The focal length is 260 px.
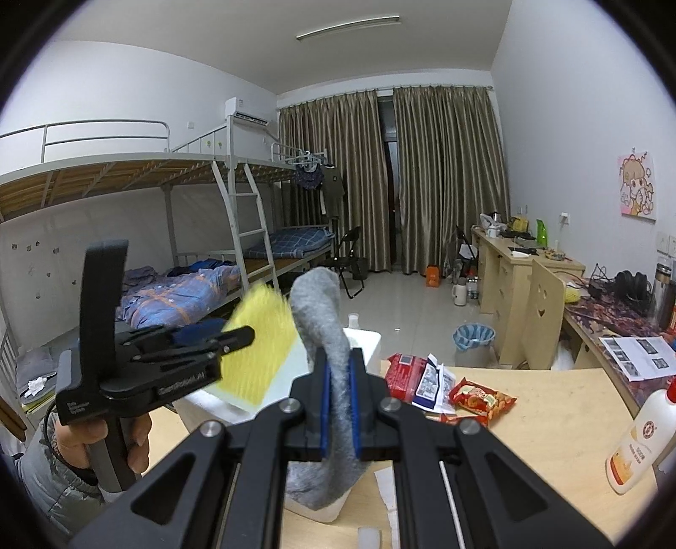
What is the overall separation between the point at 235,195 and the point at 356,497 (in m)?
1.90

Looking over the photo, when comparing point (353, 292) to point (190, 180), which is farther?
point (353, 292)

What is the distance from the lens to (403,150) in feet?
10.00

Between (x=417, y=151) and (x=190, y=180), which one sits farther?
(x=417, y=151)

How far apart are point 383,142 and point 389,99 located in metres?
0.72

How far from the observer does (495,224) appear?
7.760 feet

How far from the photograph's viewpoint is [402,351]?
1779 mm

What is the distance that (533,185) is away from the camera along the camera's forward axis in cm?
182.8

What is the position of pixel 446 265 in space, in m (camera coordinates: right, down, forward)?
(1.390, -0.282, 3.127)

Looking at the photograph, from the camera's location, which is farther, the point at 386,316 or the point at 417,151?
the point at 417,151

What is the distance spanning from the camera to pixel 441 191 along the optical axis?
10.081 ft

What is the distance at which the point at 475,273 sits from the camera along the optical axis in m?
2.53

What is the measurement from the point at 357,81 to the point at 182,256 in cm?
338.1

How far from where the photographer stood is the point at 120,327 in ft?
3.94

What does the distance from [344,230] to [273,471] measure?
12.383 ft

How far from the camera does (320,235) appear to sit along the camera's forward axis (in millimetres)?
3453

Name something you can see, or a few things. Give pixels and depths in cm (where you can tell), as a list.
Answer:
- grey sock [328, 338]: 11.0 cm
- white bottle [638, 439]

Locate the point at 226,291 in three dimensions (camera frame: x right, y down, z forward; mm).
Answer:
(-779, 29, 1696)
